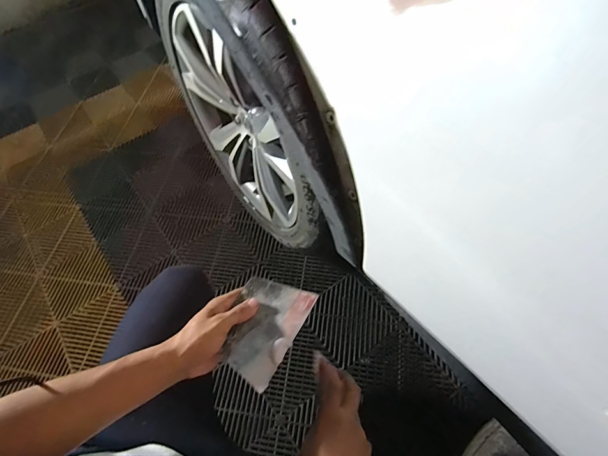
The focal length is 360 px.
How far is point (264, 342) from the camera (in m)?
0.49
